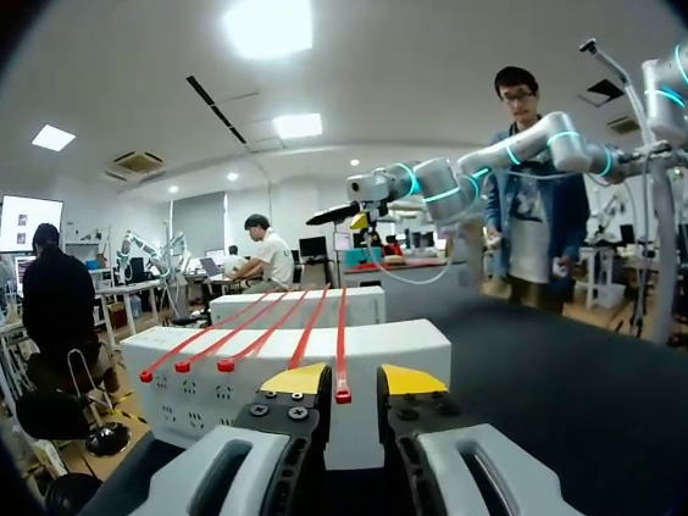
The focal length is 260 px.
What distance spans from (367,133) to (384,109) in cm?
72.1

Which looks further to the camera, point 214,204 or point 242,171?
point 214,204

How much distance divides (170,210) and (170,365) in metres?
6.827

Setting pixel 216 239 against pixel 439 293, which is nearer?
pixel 439 293

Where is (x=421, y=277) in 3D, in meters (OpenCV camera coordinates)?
(0.579, 0.148, 1.875)

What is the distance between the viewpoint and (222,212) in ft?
17.404

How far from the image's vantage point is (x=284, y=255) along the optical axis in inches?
92.85

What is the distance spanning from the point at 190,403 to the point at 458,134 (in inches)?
174.66

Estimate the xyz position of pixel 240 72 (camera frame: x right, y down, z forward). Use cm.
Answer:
(-97.7, -169.8, 179.0)

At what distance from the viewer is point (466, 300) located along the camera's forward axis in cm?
68.4

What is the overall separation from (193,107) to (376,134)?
103.74 inches

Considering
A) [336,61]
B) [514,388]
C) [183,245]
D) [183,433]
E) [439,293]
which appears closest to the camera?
[183,433]

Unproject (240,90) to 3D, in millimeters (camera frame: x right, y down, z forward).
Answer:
(-1075, -1693, 2080)

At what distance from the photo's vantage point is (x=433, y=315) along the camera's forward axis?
23.22 inches

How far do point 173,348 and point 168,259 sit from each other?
3.036 metres

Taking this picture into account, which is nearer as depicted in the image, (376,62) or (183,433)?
(183,433)

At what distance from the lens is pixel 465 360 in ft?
1.086

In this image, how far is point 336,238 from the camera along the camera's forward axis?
193.81 inches

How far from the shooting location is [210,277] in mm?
2292

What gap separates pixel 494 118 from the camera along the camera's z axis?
2.852 meters

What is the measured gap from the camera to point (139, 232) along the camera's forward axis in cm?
424.3

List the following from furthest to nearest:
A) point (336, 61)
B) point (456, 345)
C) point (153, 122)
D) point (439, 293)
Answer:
point (153, 122) → point (336, 61) → point (439, 293) → point (456, 345)

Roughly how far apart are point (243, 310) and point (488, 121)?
4.026m
